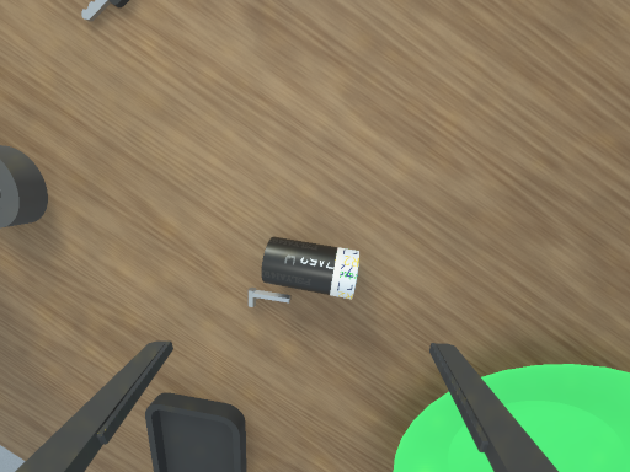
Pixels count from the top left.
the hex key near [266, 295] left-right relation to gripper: left
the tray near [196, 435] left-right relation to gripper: left
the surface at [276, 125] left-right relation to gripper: left
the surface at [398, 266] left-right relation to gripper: right
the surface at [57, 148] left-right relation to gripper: left
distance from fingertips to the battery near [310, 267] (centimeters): 6.0
